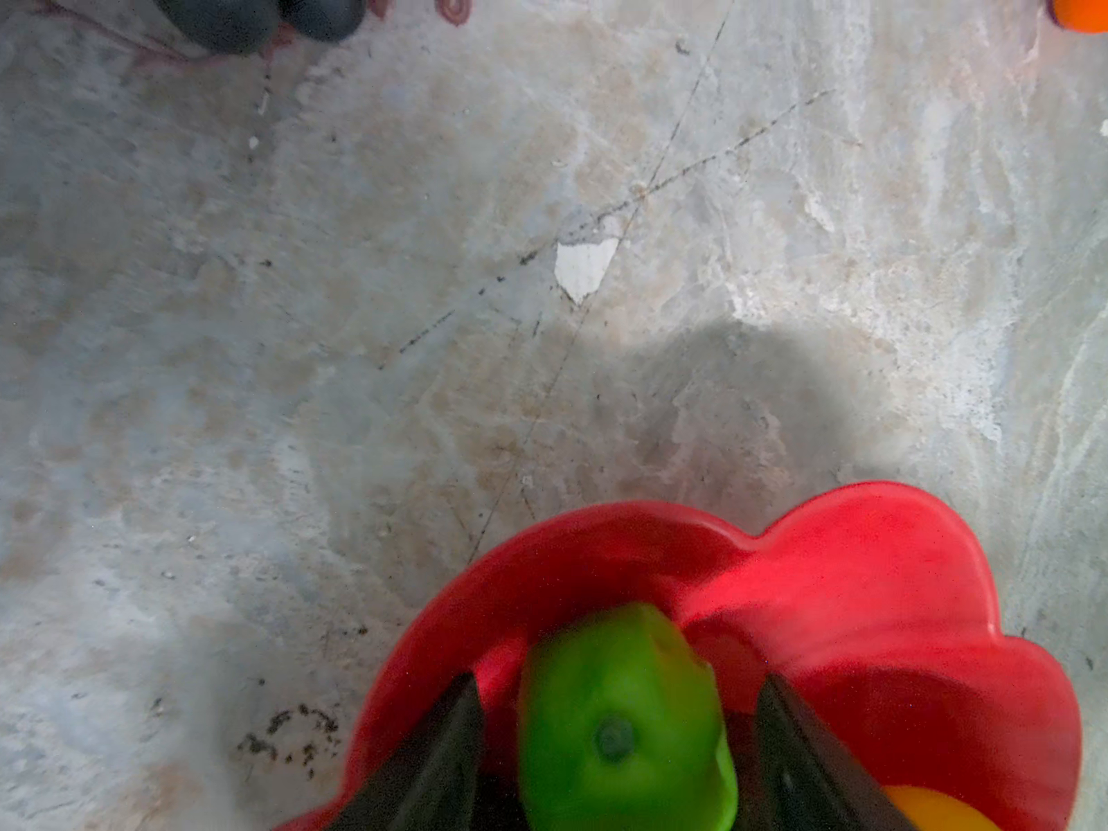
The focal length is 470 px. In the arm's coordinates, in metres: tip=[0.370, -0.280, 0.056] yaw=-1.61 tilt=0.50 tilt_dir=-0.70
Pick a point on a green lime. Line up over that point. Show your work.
Green lime: pixel (624, 718)
Going straight down, the gripper lands at: (613, 697)
Offset right in the image: about -0.001 m
Offset up in the image: about 0.004 m
Image right, in the arm's axes = (cos(yaw), sin(yaw)) = (cos(-1.61), sin(-1.61)) = (-0.039, -0.999)
Image up, in the arm's axes = (-sin(yaw), cos(yaw)) = (0.999, -0.039)
Move = offset right * image right + offset up * image up = -0.001 * (-0.039, -0.999) + 0.004 * (0.999, -0.039) = (0.004, 0.001) m
Goal = tip + move = (0.370, -0.280) + (0.004, 0.001) = (0.374, -0.279) m
Distance to move = sqrt(0.004^2 + 0.001^2) = 0.004 m
Lined up already (within 0.02 m)? 0.004 < 0.02, so yes
